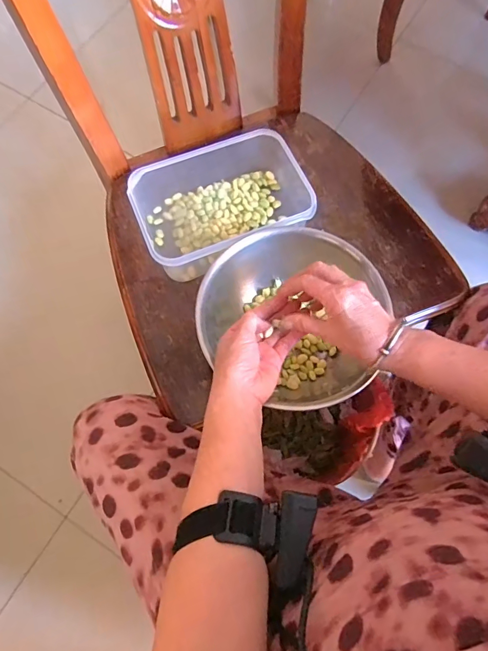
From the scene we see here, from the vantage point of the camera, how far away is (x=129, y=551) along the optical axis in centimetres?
38.4

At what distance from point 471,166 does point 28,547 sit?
5.642 ft

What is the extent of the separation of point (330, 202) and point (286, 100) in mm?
186

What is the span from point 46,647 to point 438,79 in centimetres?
184.2

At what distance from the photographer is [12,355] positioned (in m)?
1.06

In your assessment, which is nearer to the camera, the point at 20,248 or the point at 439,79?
the point at 20,248

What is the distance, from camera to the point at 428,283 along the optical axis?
1.784 feet

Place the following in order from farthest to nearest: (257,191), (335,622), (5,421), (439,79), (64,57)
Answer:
(439,79) > (5,421) > (257,191) > (64,57) > (335,622)

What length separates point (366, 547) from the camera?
0.30 meters

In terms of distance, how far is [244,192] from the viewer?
57.6cm

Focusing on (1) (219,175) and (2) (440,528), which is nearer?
(2) (440,528)

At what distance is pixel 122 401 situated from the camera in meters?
0.48

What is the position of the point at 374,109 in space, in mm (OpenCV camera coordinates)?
(455, -754, 1413)

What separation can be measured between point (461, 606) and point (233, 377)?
0.722 feet

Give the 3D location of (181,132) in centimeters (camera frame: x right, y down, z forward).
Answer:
(-9.5, -29.3, 61.4)

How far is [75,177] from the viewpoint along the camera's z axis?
3.940ft

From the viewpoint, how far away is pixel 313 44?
1584mm

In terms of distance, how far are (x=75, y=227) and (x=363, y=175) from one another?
90.8 cm

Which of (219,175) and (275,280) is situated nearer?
(275,280)

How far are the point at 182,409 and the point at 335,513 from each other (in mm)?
203

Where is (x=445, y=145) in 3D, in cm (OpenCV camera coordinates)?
(67.7, -60.5, 135.9)

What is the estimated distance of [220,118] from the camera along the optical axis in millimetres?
623

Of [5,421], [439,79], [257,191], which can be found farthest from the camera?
[439,79]
